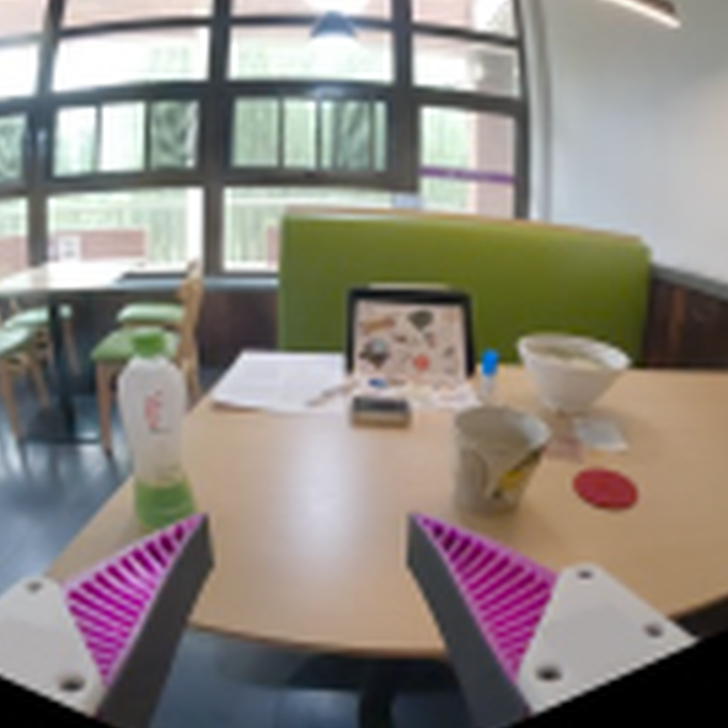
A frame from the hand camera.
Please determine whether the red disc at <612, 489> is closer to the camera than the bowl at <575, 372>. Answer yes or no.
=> yes
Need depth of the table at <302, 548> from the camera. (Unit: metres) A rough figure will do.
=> about 0.41 metres
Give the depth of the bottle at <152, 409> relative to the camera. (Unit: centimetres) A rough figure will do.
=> about 37 centimetres
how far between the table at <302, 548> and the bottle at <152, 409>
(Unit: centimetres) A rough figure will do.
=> about 19 centimetres
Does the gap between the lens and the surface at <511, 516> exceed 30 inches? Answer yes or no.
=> no
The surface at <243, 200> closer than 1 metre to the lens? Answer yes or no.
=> no
